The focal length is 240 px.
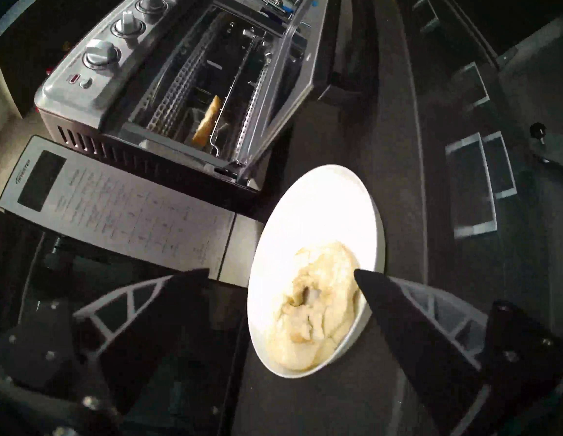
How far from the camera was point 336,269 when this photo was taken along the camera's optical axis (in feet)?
0.538

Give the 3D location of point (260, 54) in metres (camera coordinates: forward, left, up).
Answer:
(0.466, 0.045, 0.347)

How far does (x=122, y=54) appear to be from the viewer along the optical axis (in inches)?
10.35

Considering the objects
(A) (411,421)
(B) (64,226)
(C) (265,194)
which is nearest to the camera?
(A) (411,421)

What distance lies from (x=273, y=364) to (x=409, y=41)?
32.4 centimetres

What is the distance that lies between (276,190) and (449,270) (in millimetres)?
261

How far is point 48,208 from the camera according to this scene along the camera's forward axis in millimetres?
195

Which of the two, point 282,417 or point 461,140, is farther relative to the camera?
point 461,140

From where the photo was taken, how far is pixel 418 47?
218mm

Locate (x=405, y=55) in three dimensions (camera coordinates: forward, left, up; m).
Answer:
(0.194, -0.116, 0.151)

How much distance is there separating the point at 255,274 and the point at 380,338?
165 mm

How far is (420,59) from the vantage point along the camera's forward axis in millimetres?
209

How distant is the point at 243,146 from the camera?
330 mm

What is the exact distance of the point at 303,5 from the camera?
38.0 centimetres

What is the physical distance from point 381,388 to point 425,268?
0.237ft

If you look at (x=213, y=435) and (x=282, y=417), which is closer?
(x=282, y=417)

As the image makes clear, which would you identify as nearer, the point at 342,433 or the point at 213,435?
the point at 342,433

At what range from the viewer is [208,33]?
41.5 cm

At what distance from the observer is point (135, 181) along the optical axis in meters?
0.244

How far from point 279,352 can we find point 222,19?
561mm

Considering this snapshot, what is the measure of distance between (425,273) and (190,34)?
0.466 metres

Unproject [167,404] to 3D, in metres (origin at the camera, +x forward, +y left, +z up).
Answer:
(0.210, 0.116, -0.191)

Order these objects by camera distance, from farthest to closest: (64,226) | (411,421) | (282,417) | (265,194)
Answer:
1. (265,194)
2. (64,226)
3. (282,417)
4. (411,421)
